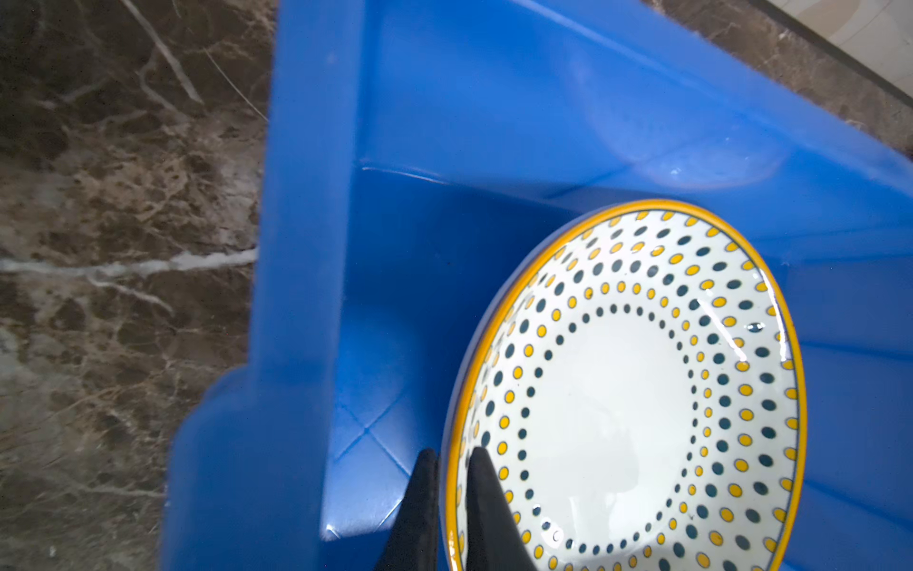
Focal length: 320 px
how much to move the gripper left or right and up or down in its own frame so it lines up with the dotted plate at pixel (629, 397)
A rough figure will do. The in-plane displacement from the gripper axis to the dotted plate at pixel (629, 397) amounts to 9 cm to the right and 4 cm down.
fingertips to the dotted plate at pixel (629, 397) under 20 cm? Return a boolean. true
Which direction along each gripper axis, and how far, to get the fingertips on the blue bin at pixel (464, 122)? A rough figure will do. The move is 0 cm to the right, 9 cm up and 5 cm forward.
